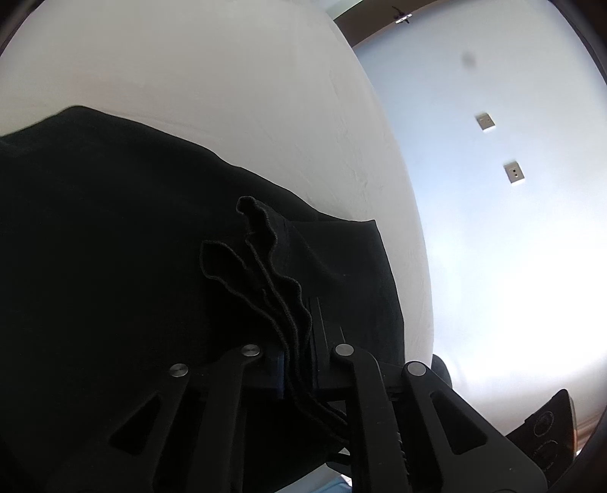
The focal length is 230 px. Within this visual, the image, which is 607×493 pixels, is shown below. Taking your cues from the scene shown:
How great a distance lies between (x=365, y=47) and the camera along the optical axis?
63.54 inches

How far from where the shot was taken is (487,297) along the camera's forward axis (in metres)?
1.071

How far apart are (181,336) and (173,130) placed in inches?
5.63

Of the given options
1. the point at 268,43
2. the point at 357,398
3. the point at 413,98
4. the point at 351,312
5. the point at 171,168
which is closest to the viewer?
the point at 357,398

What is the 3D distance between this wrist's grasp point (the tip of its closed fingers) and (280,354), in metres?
0.047

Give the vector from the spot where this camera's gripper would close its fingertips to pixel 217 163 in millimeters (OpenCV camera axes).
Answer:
(-57, -93, 23)

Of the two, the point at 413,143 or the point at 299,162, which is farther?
the point at 413,143

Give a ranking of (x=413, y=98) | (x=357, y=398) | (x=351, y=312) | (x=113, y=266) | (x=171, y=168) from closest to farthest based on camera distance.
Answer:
(x=357, y=398)
(x=113, y=266)
(x=171, y=168)
(x=351, y=312)
(x=413, y=98)

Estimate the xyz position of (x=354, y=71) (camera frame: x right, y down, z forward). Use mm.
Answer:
(157, -497, 525)

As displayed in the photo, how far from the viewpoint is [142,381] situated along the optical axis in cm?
8.5

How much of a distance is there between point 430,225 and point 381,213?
117.4 centimetres

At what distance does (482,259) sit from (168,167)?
1.520 metres

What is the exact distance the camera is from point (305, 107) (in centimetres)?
28.0

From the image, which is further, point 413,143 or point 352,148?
point 413,143

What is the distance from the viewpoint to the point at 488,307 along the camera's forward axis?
3.482 feet

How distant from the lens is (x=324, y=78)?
1.189ft

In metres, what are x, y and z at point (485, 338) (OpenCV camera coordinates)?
(1.174, 0.580, 1.063)

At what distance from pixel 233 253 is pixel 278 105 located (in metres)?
0.200

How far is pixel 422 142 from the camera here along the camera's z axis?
1290mm

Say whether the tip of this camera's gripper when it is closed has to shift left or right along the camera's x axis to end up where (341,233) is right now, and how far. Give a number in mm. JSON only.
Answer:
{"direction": "right", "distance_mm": 39}

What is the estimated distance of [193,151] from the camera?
0.141 metres

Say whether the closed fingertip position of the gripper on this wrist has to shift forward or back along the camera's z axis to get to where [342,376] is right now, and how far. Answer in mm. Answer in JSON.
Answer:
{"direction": "back", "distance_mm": 55}

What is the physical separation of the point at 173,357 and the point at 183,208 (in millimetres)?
86

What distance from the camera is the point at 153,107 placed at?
0.438 feet

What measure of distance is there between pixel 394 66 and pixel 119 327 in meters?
2.197

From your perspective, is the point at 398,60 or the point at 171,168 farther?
the point at 398,60

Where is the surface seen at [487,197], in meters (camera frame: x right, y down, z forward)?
(1.096, -0.282, 1.037)
